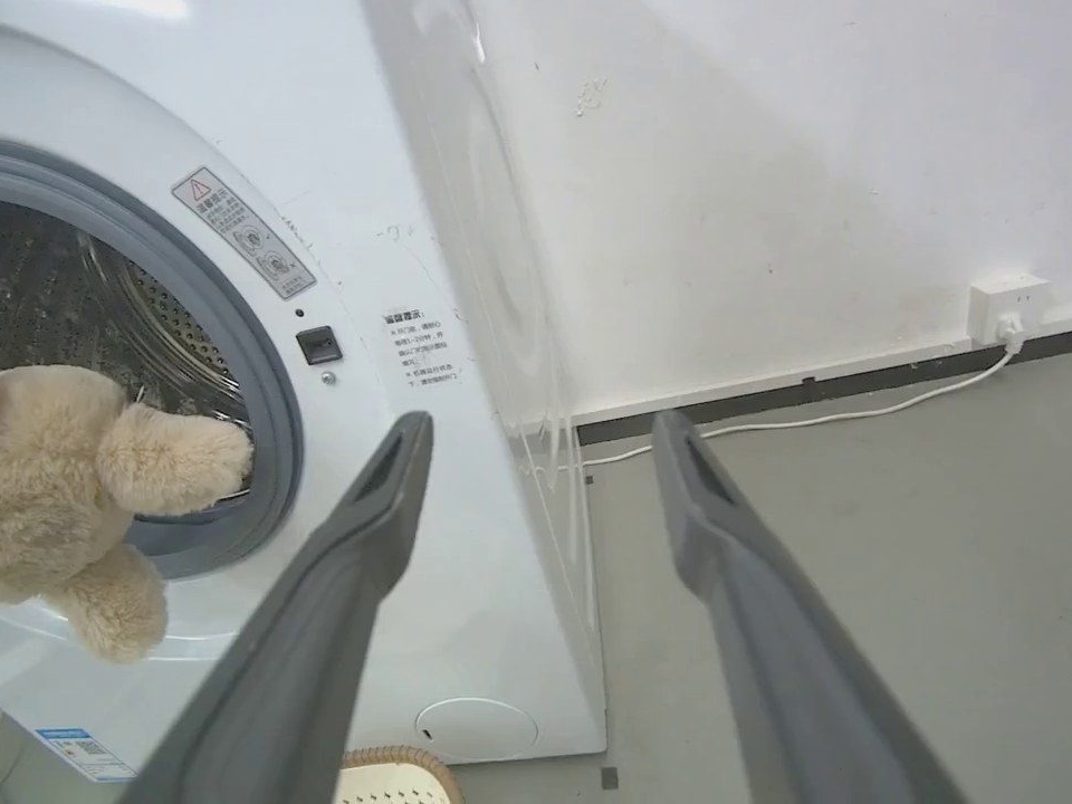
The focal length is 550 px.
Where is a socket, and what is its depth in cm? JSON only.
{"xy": [1011, 294], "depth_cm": 79.1}
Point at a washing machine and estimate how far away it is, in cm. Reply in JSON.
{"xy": [192, 182], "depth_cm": 28.8}
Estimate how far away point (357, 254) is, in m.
0.284
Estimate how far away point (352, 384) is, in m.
0.345
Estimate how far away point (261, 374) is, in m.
0.342
